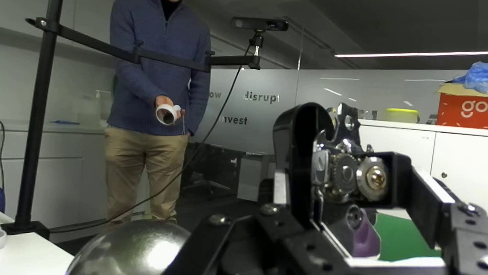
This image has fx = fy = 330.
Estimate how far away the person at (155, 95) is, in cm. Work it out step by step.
Real span ≈ 51.7 cm
Edges: (113, 94), (208, 98)
Apparent span = √((208 - 113)² + (98 - 94)²) = 95 px
Depth = focal length × real span / apparent span = 330 × 51.7 / 95 = 179.6 cm
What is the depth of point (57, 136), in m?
2.48
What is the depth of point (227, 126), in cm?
287.5
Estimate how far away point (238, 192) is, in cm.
457.2
